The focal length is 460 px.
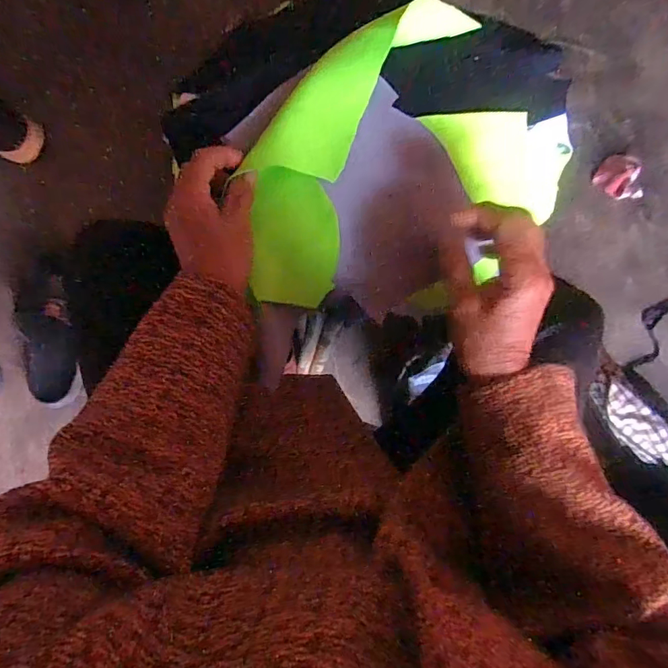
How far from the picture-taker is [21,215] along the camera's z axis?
0.858 meters

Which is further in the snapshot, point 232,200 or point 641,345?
point 641,345

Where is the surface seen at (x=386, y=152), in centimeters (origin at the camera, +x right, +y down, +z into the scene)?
(4.4, -15.5, 40.7)

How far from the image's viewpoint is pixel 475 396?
0.327m

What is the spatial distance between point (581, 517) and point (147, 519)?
0.279m

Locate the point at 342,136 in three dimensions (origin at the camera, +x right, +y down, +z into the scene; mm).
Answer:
(6, -157, 379)

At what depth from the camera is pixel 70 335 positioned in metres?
0.875

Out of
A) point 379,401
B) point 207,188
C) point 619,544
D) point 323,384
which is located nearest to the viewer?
point 619,544

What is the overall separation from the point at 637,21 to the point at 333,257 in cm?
101.0

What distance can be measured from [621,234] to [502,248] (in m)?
0.741

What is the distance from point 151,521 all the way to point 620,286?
3.057 ft

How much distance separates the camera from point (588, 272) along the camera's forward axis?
932mm

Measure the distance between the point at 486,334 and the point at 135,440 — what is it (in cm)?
24.4

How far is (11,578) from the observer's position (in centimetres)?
22.7

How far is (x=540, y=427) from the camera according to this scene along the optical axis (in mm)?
314

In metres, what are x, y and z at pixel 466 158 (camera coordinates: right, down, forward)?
(0.112, -0.147, 0.404)

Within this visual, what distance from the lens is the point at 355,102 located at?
1.223 ft

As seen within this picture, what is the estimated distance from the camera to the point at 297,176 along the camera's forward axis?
0.382 metres

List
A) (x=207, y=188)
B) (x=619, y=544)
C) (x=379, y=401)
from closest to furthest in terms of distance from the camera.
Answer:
(x=619, y=544) → (x=207, y=188) → (x=379, y=401)

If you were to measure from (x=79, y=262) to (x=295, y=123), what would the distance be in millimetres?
734

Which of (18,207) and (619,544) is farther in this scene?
(18,207)

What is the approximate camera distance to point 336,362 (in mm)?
852
